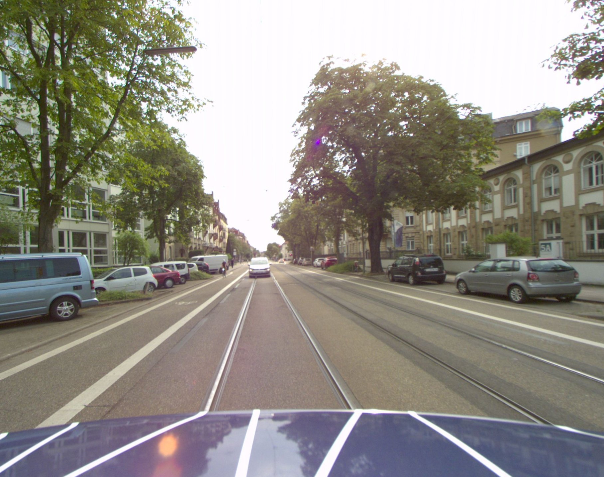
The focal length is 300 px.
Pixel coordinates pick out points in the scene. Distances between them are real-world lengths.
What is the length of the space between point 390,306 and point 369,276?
13685 millimetres

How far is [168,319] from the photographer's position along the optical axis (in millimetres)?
8380

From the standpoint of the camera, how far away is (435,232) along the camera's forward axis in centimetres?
3572

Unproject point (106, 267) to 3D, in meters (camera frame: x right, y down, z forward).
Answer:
(-16.73, 2.39, 23.42)

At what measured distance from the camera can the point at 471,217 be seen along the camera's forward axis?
30.1 metres

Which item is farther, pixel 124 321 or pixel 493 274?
pixel 493 274

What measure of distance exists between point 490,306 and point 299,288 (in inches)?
318

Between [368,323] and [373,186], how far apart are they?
18888mm

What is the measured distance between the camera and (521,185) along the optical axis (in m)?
24.8

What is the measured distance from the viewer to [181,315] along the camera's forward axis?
8.83m

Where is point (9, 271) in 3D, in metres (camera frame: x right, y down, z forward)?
(-7.53, 0.83, 6.66)

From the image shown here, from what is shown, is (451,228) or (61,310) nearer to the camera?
(61,310)

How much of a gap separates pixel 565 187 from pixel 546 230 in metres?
2.96

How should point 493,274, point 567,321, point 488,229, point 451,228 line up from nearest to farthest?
point 567,321
point 493,274
point 488,229
point 451,228

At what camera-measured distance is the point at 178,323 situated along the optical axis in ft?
25.6

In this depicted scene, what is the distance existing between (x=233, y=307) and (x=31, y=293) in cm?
589

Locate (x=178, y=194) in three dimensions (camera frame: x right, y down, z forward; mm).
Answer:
(-9334, -3243, 21607)

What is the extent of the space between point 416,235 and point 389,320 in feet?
136

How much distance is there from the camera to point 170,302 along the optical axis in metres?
12.0

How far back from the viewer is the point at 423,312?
30.2 feet

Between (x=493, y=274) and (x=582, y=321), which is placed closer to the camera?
(x=582, y=321)

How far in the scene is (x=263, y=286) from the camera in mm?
17451

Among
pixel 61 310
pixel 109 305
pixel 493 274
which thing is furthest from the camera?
pixel 493 274
